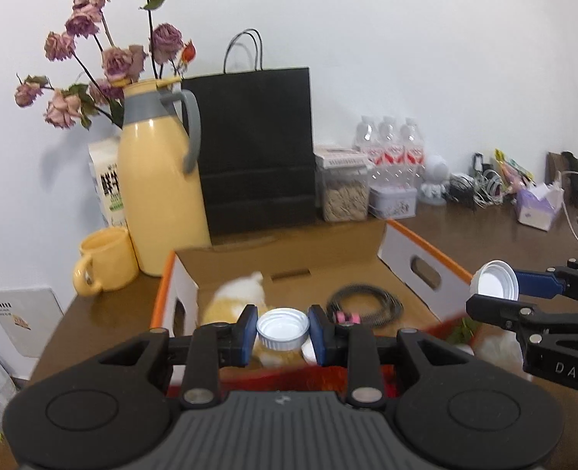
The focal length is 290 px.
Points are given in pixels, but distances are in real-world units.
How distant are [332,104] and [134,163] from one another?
1.543 ft

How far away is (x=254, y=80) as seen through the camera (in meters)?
0.491

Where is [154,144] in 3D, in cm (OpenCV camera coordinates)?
(-19.6, -13.3, 37.5)

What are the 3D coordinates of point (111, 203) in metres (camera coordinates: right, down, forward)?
(-0.328, -0.060, 0.457)

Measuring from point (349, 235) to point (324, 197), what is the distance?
184mm

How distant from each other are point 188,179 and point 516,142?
1062 mm

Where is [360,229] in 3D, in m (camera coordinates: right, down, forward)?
(0.109, -0.009, 0.426)

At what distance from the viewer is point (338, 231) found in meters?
0.418

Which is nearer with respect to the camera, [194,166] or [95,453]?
[95,453]

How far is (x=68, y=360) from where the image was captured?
25.8cm

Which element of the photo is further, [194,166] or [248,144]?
[248,144]

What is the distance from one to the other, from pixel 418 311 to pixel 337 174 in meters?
0.323

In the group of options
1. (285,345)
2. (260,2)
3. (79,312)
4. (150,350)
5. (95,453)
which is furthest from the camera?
(260,2)

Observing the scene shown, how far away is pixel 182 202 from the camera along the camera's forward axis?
42.0 centimetres

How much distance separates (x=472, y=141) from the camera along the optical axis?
729 mm

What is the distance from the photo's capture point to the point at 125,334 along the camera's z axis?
12.32 inches

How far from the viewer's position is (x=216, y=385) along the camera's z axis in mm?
63

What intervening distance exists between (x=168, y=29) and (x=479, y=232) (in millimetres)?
732

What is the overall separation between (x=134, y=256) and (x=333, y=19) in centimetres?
67.5

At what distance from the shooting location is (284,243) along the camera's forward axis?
1.333ft

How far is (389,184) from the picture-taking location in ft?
2.134

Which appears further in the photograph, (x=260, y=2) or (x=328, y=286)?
(x=260, y=2)

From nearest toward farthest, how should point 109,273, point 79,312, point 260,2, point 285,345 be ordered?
point 285,345
point 79,312
point 109,273
point 260,2
